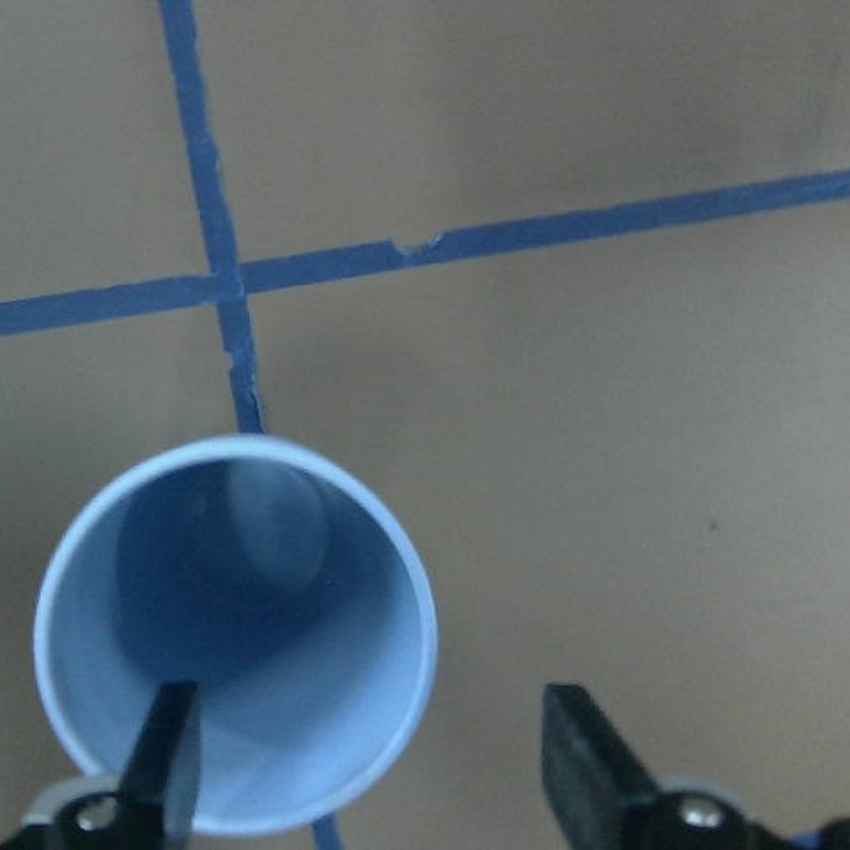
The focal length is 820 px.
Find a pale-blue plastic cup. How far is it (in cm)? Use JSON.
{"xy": [238, 567], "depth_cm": 27.8}
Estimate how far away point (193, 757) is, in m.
0.145
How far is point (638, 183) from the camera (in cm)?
28.2
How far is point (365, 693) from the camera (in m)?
0.203
